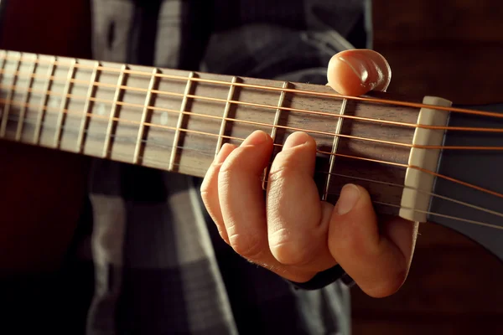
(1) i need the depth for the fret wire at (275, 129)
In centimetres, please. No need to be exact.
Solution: About 25 centimetres from the camera.
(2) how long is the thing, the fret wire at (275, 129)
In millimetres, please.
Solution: Estimated 44 millimetres.
